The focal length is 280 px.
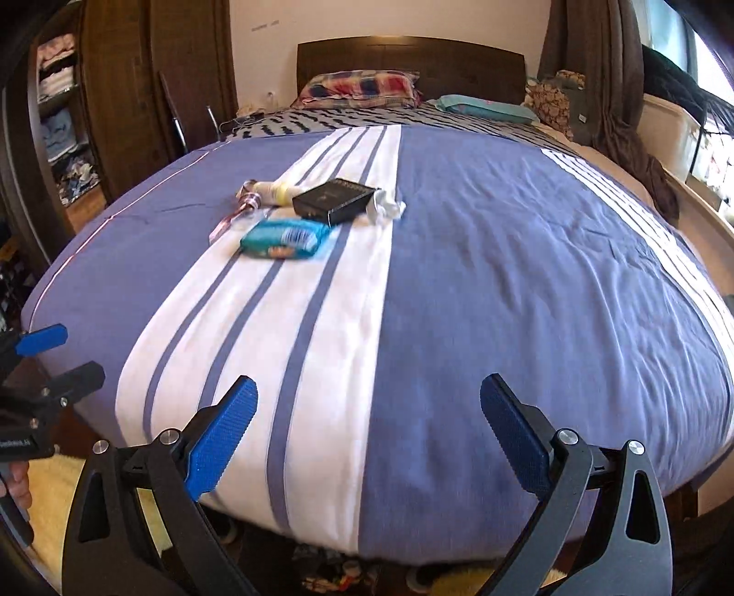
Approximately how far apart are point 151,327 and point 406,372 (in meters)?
0.210

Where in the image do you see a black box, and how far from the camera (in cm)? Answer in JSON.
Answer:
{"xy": [337, 201], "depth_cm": 28.3}

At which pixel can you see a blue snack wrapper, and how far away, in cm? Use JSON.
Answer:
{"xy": [286, 237], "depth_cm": 24.3}

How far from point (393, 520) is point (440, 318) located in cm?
12.7

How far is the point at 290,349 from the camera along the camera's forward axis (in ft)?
0.555

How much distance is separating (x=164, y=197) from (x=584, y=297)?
68.1 centimetres

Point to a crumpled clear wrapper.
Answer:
(387,208)

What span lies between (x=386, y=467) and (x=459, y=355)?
7.7 centimetres

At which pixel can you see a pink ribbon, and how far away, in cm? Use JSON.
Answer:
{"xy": [242, 204], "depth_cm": 31.1}

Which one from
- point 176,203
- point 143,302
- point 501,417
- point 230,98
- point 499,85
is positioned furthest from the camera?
point 230,98

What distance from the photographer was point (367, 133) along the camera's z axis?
2.156 feet

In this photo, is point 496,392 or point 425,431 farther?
point 425,431

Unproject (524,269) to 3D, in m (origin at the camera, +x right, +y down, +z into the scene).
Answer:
(0.135, -0.028, 0.214)

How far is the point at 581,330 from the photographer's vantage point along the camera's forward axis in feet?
0.535

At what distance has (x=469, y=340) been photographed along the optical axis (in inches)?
6.56

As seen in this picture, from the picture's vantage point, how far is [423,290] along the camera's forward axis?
0.202 metres

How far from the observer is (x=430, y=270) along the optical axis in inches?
8.68

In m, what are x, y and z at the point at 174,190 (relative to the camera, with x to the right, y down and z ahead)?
(-0.400, -0.233, 0.458)

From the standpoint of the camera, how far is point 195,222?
1.083 feet

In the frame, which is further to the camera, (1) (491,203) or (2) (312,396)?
(1) (491,203)

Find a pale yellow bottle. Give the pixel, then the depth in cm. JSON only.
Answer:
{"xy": [275, 191], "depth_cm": 32.0}

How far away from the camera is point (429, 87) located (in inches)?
52.18
